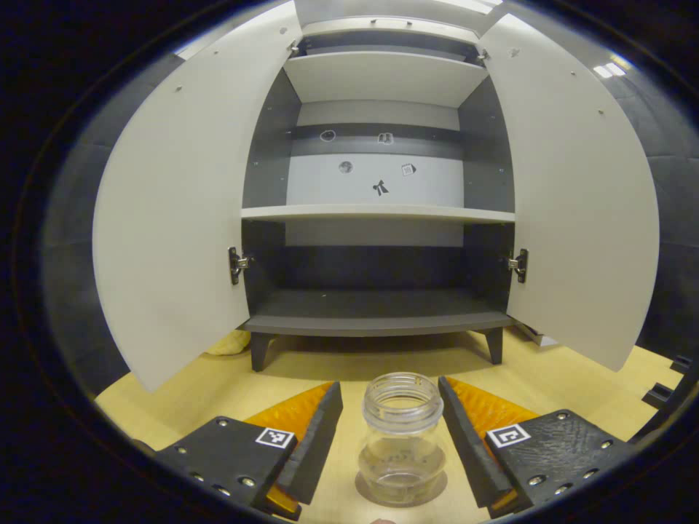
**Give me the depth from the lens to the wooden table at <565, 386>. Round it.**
0.25 metres

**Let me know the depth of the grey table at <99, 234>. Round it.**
I'd need a view that shows the grey table, and this one doesn't.

